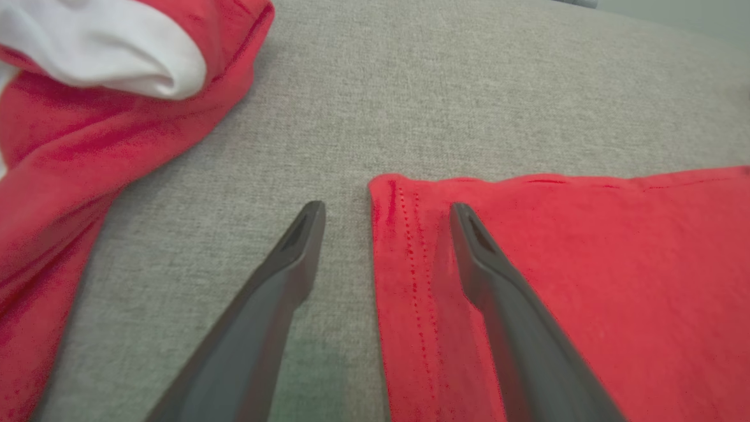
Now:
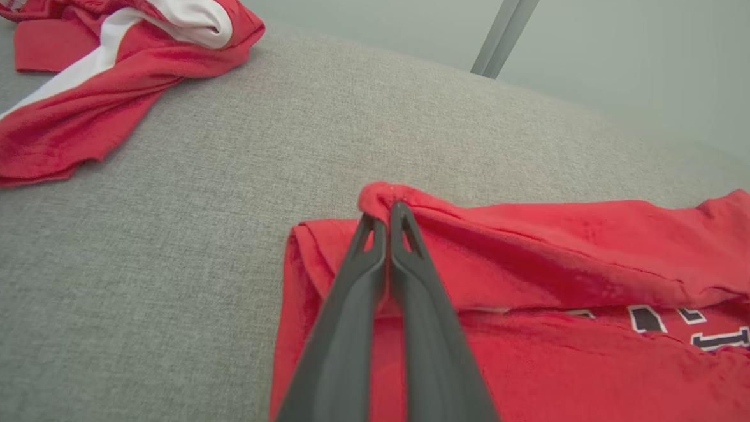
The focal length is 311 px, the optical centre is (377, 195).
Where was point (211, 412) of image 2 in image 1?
out of view
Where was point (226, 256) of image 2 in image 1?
out of view
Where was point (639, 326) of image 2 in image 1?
out of view
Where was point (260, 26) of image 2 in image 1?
[265, 8]
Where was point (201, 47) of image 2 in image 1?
[153, 102]
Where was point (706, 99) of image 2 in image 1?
out of view
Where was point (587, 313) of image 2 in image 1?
out of view
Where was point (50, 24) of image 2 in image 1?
out of view
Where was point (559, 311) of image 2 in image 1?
out of view
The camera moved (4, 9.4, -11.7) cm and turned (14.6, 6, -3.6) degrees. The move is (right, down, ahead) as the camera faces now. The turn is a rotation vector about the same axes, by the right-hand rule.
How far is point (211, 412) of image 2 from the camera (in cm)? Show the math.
Same point in image 1: out of view, so can't triangulate
Depth by eye ~ 11.3 cm
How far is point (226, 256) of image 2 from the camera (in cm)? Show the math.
Same point in image 1: out of view, so can't triangulate
Depth by eye ~ 14.8 cm
